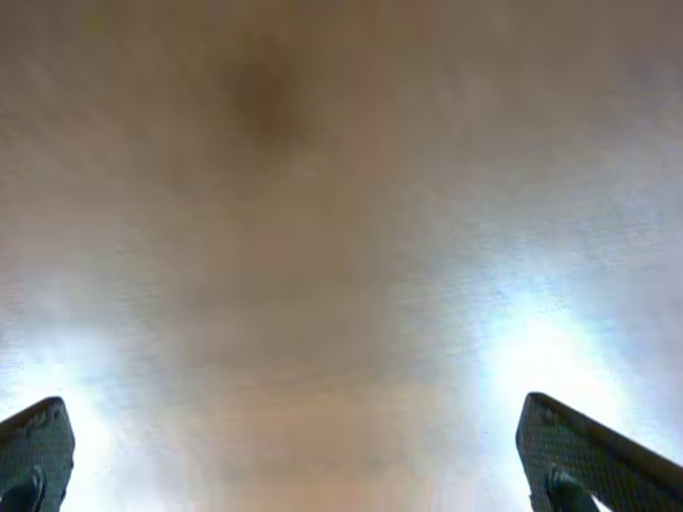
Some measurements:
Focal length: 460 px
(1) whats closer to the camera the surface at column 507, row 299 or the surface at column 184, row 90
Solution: surface at column 184, row 90
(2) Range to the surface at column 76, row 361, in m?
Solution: 0.156
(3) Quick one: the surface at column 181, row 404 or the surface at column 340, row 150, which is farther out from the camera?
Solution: surface at column 181, row 404
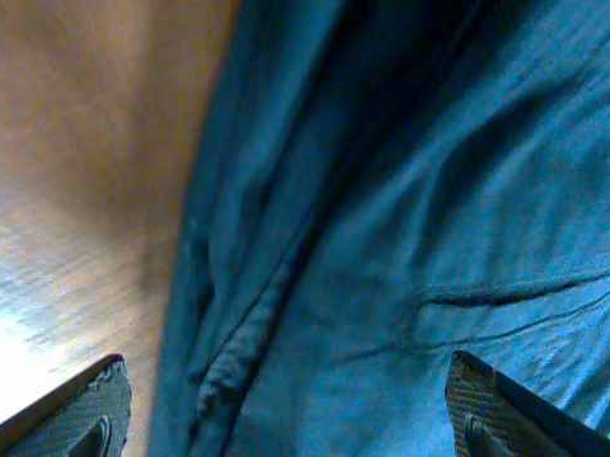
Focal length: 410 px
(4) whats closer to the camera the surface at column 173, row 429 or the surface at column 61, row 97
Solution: surface at column 61, row 97
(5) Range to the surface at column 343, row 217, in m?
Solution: 0.123
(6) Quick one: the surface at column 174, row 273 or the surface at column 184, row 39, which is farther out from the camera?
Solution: surface at column 174, row 273
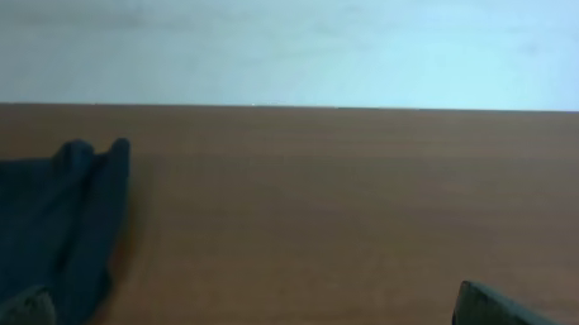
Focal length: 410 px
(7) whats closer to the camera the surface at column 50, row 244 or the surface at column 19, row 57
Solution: surface at column 50, row 244
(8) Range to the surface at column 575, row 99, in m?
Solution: 0.664
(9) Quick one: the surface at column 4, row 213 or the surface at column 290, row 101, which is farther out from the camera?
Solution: surface at column 290, row 101
